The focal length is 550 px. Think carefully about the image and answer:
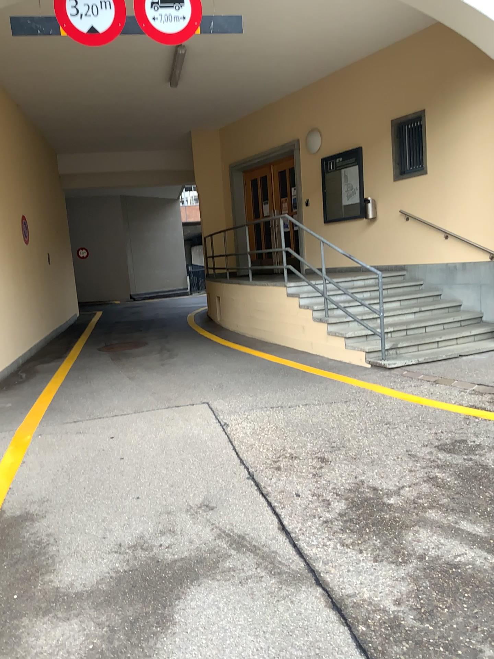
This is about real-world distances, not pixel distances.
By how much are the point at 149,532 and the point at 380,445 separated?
6.00ft

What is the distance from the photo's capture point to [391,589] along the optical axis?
243 centimetres

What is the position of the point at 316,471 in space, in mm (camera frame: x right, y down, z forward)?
(472, 994, 3656)

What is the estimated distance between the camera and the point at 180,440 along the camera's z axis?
14.4ft

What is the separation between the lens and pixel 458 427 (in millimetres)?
4277

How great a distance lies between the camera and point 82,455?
13.8 ft

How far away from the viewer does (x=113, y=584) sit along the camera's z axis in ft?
8.61

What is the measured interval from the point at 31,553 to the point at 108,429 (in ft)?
5.93

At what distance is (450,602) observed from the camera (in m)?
2.31

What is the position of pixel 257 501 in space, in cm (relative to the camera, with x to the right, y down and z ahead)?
(7, 108, 330)

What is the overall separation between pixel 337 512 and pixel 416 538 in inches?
18.5

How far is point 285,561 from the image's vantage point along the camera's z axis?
2.69m

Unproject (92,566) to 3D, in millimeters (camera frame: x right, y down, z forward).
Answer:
(-778, 1239, 2779)

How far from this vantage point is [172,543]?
2928 mm

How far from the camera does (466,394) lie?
16.3 feet
